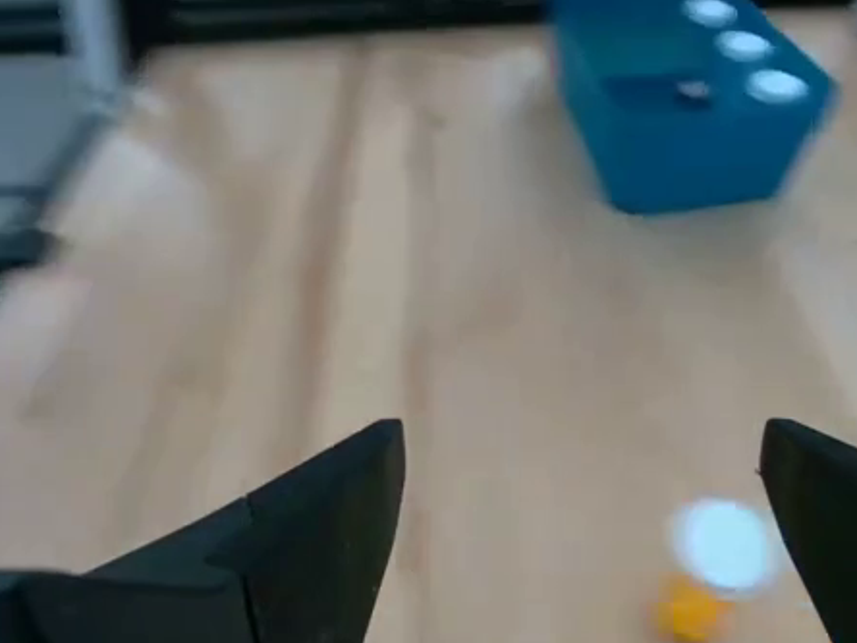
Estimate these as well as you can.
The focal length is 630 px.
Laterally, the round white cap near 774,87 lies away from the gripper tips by 12.4 centimeters to the right.
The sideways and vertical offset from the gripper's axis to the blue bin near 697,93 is 11.1 centimeters to the right and 6.1 centimeters up.
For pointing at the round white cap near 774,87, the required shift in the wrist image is up.
